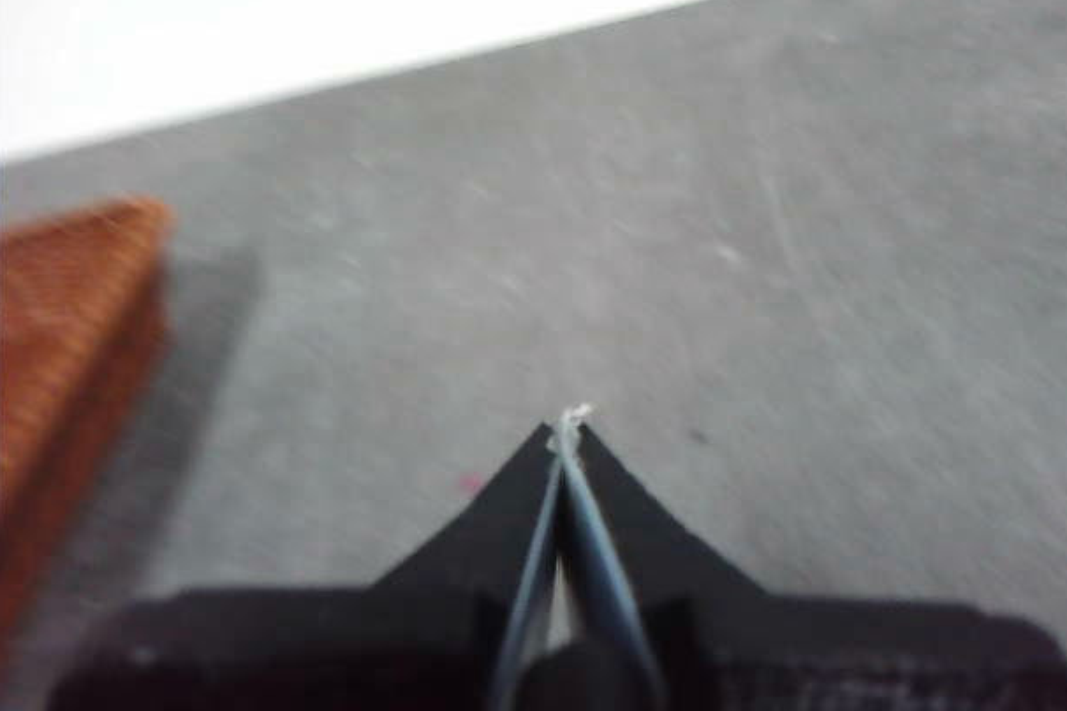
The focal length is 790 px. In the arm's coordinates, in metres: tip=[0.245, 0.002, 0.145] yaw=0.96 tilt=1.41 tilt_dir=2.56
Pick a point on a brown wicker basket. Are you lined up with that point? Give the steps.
Brown wicker basket: at (78, 271)
Going straight down, the gripper lands: below the image
Gap right in the image ≈ -0.278 m
Gap up in the image ≈ 0.265 m
Image right, in the arm's axes = (cos(yaw), sin(yaw)) = (cos(0.96), sin(0.96)) = (0.574, 0.819)
Image up, in the arm's axes = (-sin(yaw), cos(yaw)) = (-0.819, 0.574)
Move = gap right × image right + gap up × image up = -0.278 × (0.574, 0.819) + 0.265 × (-0.819, 0.574) = (-0.377, -0.076) m
Goal = tip + move = (0.245, 0.002) + (-0.377, -0.076) = (-0.132, -0.074) m
Distance to move = √((-0.377)² + (-0.076)²) = 0.385 m
Lined up (within 0.02 m)? 0.385 ≥ 0.02, so no
